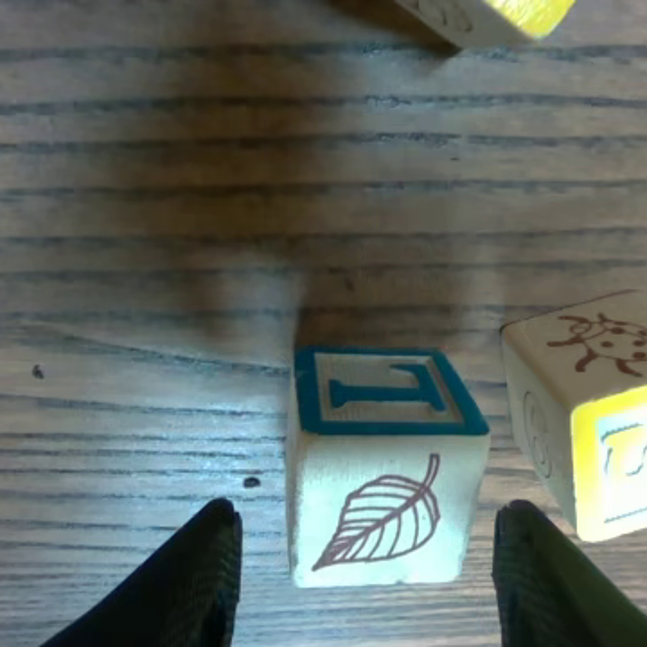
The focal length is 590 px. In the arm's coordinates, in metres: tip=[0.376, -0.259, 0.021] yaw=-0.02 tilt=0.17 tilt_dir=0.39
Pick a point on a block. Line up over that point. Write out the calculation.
Block: at (387, 441)
Going straight down, the gripper lands at: (357, 531)
Gap right in the image ≈ 0.004 m
Gap up in the image ≈ 0.020 m
Image right, in the arm's axes = (cos(yaw), sin(yaw)) = (cos(-0.02), sin(-0.02)) = (1.000, -0.020)
Image up, in the arm's axes = (-sin(yaw), cos(yaw)) = (0.020, 1.000)
Move = gap right × image right + gap up × image up = 0.004 × (1.000, -0.020) + 0.020 × (0.020, 1.000) = (0.004, 0.020) m
Target = tip + move = (0.376, -0.259) + (0.004, 0.020) = (0.380, -0.239) m
Length of the move = √(0.004² + 0.020²) = 0.02040 m
Lined up before the move (within 0.02 m)? 0.02040 ≥ 0.02, so no
